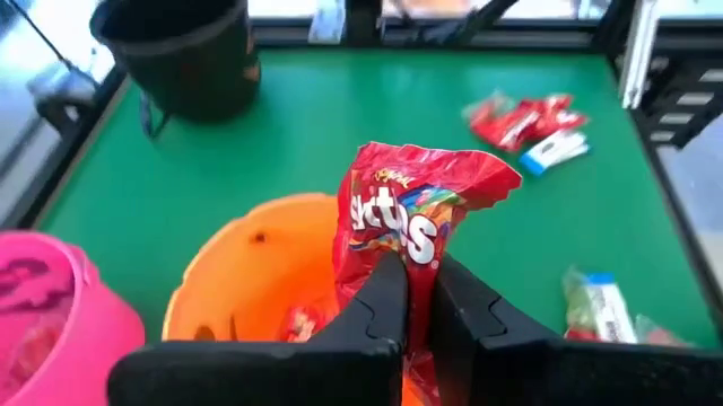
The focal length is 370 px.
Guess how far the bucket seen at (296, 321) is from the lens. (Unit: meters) ~0.335 m
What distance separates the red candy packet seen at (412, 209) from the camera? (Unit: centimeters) ~9.5 cm
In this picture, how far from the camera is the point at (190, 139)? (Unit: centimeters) ~47.7 cm
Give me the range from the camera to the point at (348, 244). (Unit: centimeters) ~11.6 cm
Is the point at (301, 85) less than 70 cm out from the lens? yes
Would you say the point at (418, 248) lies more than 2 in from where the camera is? yes
